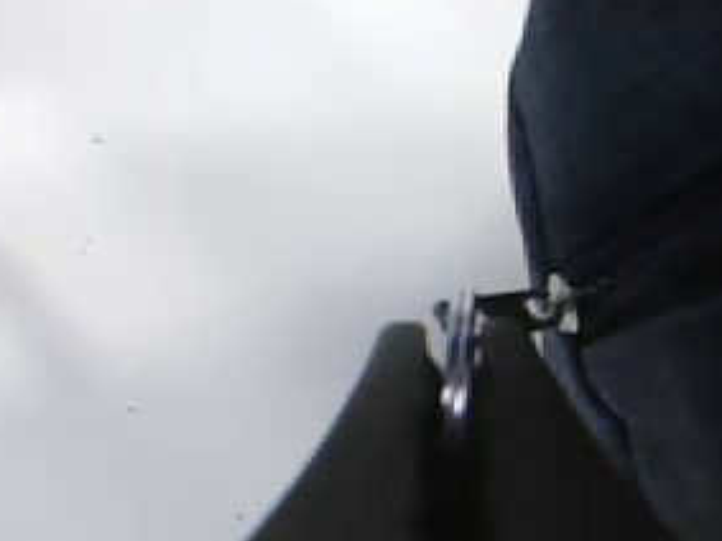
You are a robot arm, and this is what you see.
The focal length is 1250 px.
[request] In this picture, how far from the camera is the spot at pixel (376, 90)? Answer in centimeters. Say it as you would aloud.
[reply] twenty-seven centimetres
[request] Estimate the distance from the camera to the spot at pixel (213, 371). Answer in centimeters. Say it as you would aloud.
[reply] twenty-six centimetres
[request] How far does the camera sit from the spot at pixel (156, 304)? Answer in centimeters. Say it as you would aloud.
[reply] twenty-six centimetres
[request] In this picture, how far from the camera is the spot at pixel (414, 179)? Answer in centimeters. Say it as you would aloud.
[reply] twenty-seven centimetres
